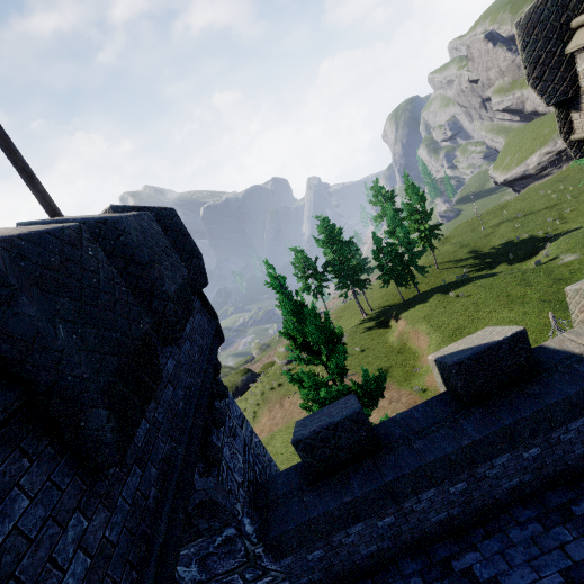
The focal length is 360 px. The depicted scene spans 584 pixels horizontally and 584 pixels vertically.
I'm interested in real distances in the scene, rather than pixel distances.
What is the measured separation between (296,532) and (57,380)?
499 cm

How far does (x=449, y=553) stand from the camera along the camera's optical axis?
589cm

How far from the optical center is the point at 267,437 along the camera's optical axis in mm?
33754

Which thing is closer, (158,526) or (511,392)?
(158,526)

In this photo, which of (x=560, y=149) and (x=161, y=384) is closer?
(x=161, y=384)

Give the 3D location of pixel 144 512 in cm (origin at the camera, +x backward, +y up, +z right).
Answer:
(-302, -192, -128)

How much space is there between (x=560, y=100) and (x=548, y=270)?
2971 centimetres

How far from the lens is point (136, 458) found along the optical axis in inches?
129

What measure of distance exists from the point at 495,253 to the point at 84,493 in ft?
165

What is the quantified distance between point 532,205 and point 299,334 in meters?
53.7

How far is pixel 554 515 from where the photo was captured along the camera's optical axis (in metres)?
5.74

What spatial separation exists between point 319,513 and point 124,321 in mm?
4584

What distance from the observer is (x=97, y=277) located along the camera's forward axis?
10.5 feet

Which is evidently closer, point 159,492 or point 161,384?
point 159,492

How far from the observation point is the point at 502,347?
6.00m

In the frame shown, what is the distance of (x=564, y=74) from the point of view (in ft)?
24.8

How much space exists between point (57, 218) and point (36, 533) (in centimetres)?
403

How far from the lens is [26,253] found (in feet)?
8.07

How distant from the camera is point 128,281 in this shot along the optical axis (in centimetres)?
480

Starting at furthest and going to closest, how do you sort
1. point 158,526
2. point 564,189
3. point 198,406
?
point 564,189, point 198,406, point 158,526

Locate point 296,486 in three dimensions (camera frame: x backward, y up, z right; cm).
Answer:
(-641, -356, 8)

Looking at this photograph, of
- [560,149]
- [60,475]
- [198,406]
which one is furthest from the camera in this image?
[560,149]

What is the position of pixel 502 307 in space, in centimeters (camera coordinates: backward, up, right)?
(-2937, -134, 1699)
